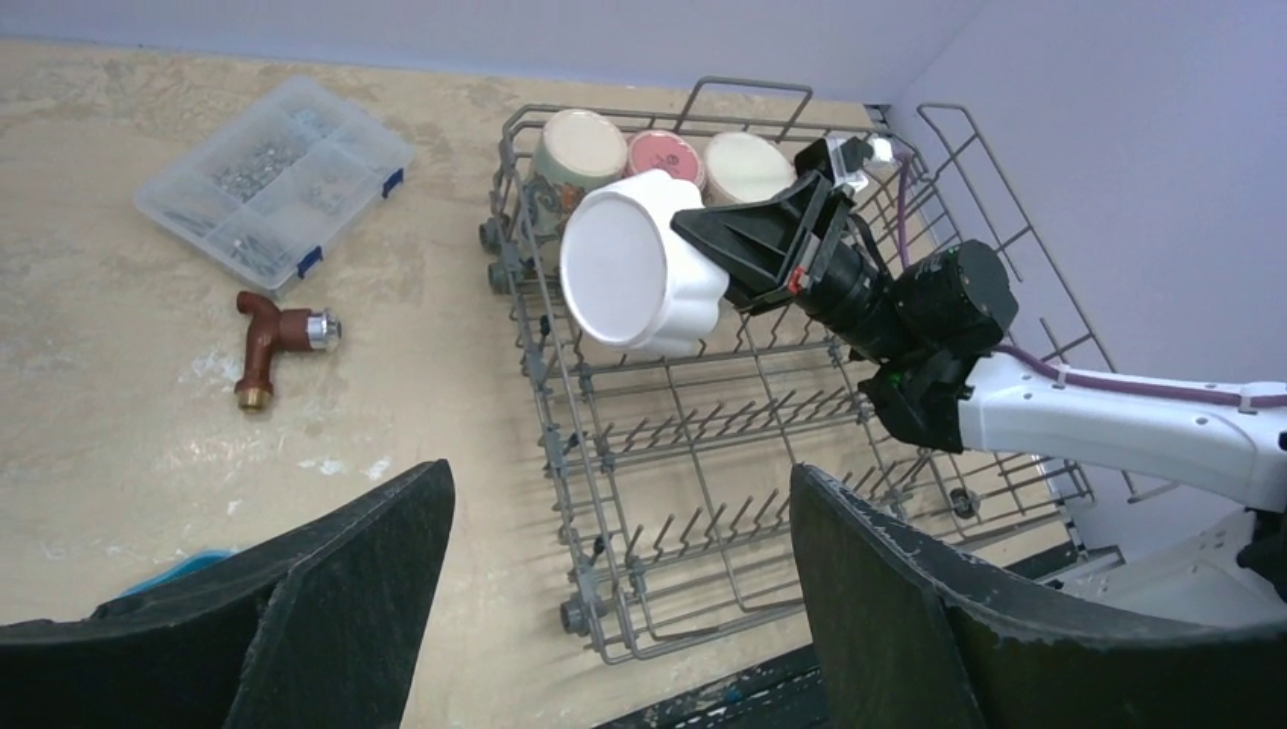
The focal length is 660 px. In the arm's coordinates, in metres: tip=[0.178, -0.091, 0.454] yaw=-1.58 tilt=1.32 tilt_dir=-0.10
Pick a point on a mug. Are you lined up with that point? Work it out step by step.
Mug: pixel (578, 160)
Going straight down, the gripper lands at: (444, 632)
Offset right in the picture ~ 0.041 m
Offset up in the picture ~ 0.352 m
Picture right, in the arm's axes = (cos(yaw), sin(yaw)) = (cos(-1.58), sin(-1.58)) = (-0.009, -1.000)
Picture up, in the arm's axes = (-sin(yaw), cos(yaw)) = (1.000, -0.009)
Move = offset right * picture right + offset up * picture up = 0.041 * (-0.009, -1.000) + 0.352 * (1.000, -0.009) = (0.352, -0.044) m
New position = tip + move = (0.178, -0.091) + (0.352, -0.044) = (0.530, -0.135) m
Length of the move = sqrt(0.352**2 + (-0.044)**2) = 0.355 m
Lined up (within 0.02 m)? 0.355 >= 0.02, so no
